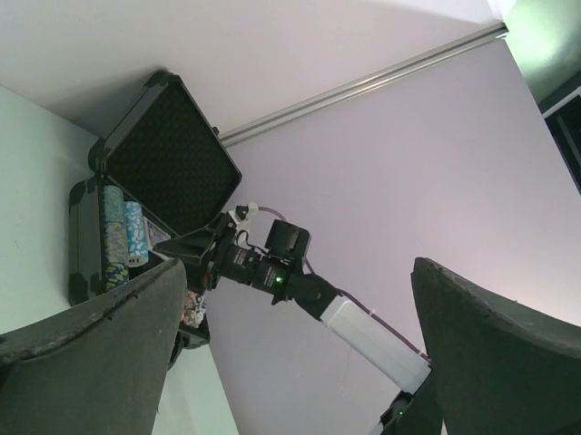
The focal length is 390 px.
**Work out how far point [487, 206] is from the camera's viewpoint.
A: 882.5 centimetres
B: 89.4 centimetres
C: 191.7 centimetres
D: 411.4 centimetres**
B

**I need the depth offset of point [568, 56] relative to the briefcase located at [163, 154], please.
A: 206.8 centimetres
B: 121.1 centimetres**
B

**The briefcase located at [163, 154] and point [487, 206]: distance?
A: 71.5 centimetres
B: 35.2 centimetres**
A

